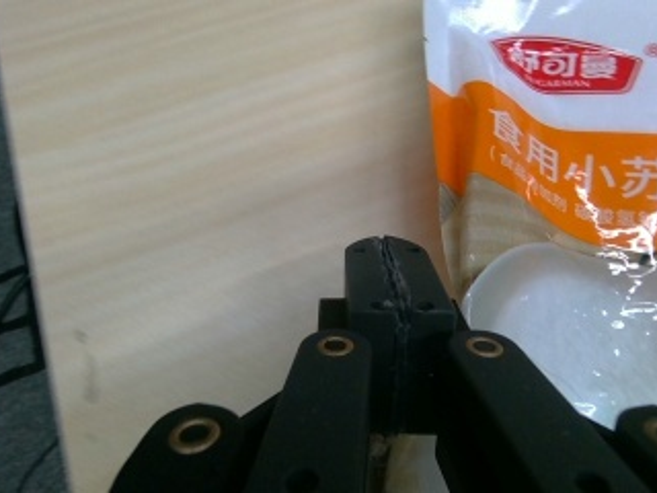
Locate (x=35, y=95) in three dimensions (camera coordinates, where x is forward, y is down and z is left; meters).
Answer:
(0.181, -0.061, 0.118)

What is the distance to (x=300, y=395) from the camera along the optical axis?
0.203 ft

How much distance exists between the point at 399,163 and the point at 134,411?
12.1 centimetres

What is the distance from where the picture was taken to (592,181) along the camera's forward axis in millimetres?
149

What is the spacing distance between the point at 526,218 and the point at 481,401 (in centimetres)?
9.3

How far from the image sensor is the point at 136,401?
137mm

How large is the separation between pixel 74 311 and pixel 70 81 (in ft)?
0.319

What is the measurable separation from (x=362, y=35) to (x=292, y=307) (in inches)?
4.73

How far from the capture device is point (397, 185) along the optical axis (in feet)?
0.528

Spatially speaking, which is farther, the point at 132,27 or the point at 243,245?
the point at 132,27

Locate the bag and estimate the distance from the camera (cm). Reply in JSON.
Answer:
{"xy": [616, 206], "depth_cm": 14.6}

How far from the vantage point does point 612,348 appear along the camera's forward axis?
0.122m

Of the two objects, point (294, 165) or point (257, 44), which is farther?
point (257, 44)

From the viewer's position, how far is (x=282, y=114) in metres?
0.173

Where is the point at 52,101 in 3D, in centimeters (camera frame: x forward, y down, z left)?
(17.9, -5.8, 11.0)

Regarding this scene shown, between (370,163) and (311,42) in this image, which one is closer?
(370,163)

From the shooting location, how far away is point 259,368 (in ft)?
0.451

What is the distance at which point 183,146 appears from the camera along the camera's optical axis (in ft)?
0.555
